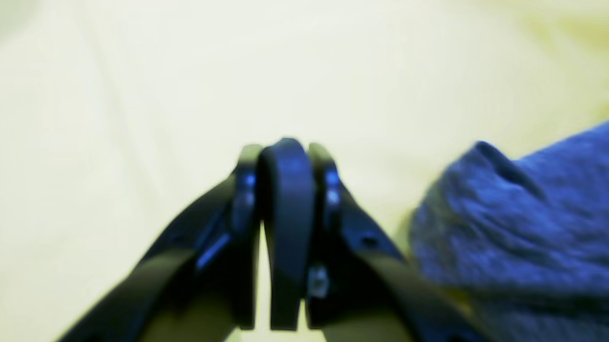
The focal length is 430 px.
I want to know how far the point at (604, 194) is from the point at (186, 180). [metres] Number only.
0.216
Which is farther from the spot the photo was taken from, the point at (186, 180) or the point at (501, 63)?
point at (501, 63)
What's the range from the camera to the point at (566, 85), in metres? Number only.
0.273
Can you estimate how far the point at (260, 96) is from the point at (566, 85), in metres? Number only.
0.188
Check whether the point at (604, 194) lies at a greater depth than the point at (505, 85). Return a boolean.
false
camera to the point at (260, 96) distance pls
[metres] Number only.
0.256
